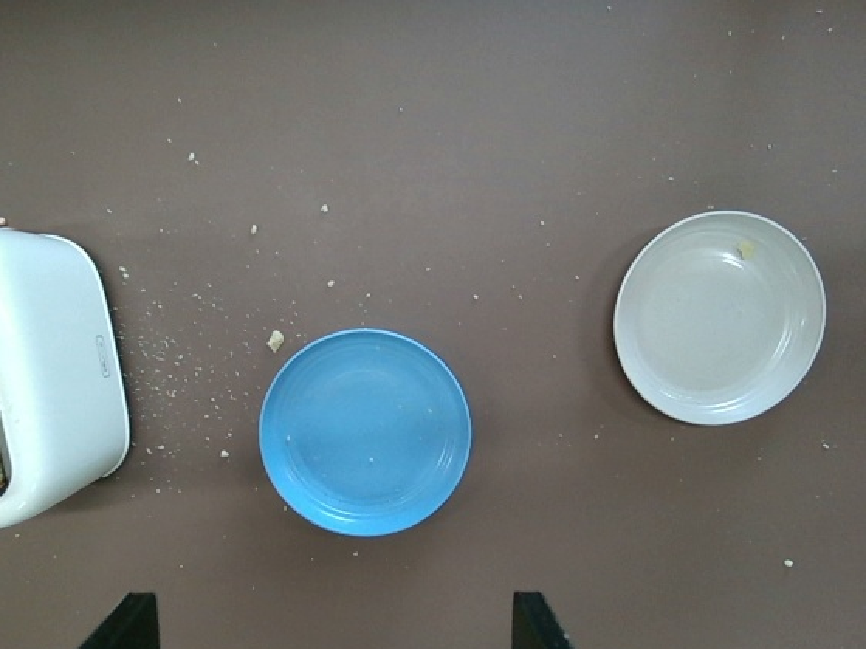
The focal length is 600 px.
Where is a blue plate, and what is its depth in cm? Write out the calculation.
Position in the image: (364, 417)
Edge pixels: (261, 432), (470, 432)
Size in the image = 470 - 261 = 209 px
Real size ~ 19.6 cm
Distance from the camera = focal length * real size / size in the image = 600 * 19.6 / 209 = 56.3 cm
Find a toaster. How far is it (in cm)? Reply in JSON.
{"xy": [27, 293], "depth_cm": 43.0}
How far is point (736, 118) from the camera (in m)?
0.551
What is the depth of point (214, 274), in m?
0.564
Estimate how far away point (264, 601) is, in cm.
60.6
